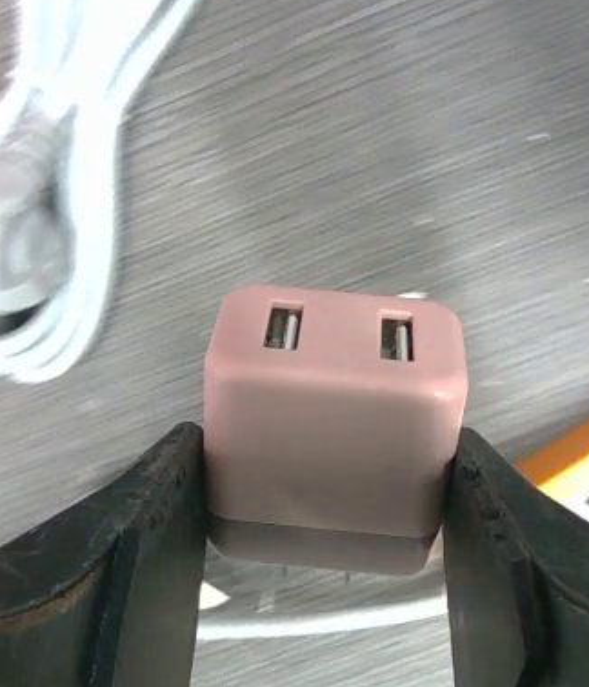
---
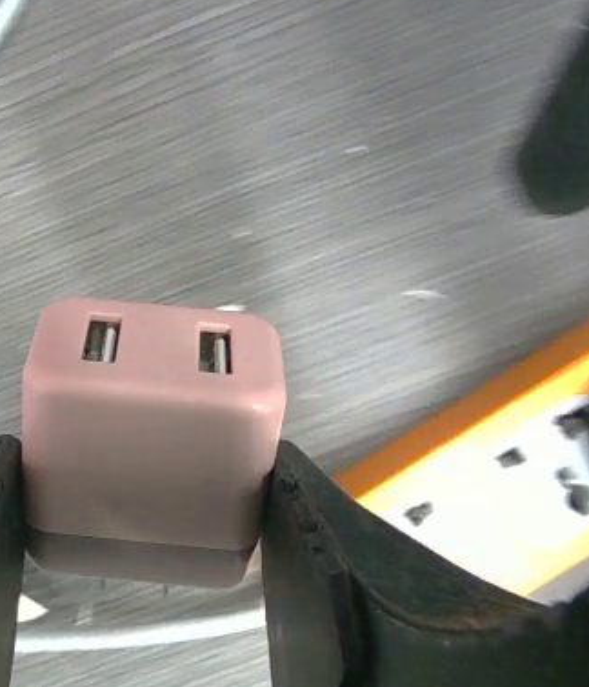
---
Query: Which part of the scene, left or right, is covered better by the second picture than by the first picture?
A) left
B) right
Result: B
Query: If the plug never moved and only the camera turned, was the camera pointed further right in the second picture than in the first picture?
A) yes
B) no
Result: A
